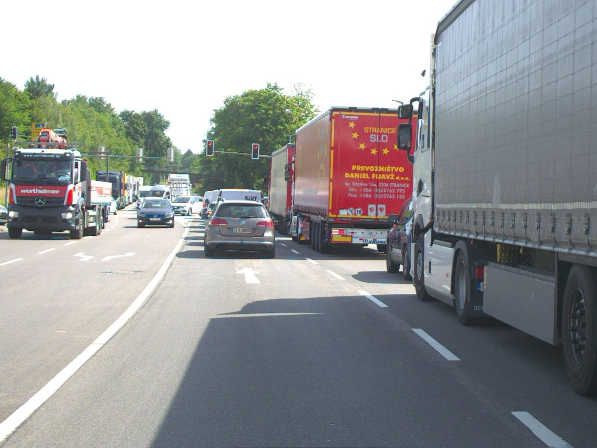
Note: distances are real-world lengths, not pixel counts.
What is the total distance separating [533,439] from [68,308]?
10.6 metres

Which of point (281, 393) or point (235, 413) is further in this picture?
point (281, 393)

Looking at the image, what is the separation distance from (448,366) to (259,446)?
166 inches

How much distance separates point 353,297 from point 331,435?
11580mm

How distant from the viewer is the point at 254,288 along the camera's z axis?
21499mm

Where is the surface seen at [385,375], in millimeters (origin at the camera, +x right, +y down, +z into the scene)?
(768, 1332, 11344)

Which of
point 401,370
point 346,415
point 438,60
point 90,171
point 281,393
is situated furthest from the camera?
point 90,171

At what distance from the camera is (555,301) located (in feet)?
35.9

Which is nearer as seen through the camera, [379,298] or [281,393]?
[281,393]

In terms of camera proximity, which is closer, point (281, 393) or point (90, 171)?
point (281, 393)

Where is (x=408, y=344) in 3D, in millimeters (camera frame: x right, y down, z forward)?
(1180, 1278, 13675)

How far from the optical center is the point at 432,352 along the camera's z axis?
42.7 feet

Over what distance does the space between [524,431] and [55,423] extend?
3.16m

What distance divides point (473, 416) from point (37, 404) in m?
3.21

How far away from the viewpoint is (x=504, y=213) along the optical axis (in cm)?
1306

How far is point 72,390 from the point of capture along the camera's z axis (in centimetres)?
1027

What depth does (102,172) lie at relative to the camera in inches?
1895

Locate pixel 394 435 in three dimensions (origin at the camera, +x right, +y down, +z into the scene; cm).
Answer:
(63, 138, 842)

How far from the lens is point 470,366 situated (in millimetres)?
11880

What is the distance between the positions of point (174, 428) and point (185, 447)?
0.67 m

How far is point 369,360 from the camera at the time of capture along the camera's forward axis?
12258mm

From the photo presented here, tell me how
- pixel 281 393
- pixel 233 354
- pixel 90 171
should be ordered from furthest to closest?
pixel 90 171 > pixel 233 354 > pixel 281 393

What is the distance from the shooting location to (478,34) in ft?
49.3
